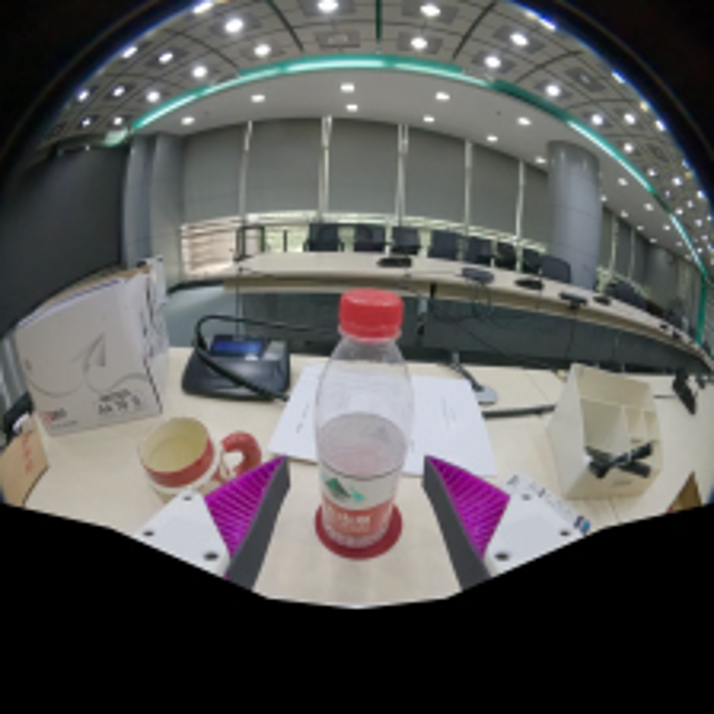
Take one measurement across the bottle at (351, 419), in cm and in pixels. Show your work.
Physical span ~ 5.6 cm
Opposite edges: (317, 419), (412, 419)
Apparent span = 412 - 317 = 95 px
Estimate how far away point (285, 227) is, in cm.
428.1
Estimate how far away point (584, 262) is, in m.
2.713
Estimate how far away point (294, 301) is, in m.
1.824
